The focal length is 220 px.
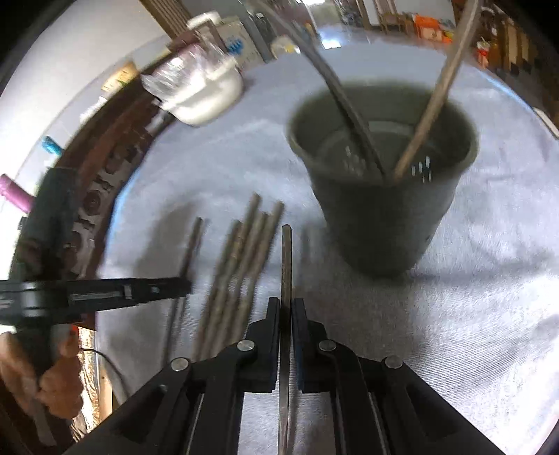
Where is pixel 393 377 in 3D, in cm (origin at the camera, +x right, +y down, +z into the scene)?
(3.8, 4.5, 5.7)

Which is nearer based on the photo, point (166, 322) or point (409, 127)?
point (409, 127)

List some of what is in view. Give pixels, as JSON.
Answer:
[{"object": "dark round cup", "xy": [381, 175]}]

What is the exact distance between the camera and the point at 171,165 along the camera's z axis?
329 mm

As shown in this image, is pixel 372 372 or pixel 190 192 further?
pixel 190 192

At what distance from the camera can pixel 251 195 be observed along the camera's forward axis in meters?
0.21

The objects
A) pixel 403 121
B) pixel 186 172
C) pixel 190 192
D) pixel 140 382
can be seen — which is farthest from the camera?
pixel 186 172

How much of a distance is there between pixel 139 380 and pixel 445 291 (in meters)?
0.29

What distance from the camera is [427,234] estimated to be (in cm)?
8.7

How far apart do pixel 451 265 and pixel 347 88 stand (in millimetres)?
131

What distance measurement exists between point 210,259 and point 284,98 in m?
0.28

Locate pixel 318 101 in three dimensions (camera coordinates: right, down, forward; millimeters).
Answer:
(17, -70, 86)

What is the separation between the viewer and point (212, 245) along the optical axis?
0.20 m

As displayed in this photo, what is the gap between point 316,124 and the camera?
0.09m

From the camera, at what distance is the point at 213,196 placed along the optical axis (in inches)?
9.30

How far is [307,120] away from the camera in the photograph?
0.289 ft

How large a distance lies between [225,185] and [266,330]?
192mm

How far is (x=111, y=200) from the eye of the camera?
0.38m
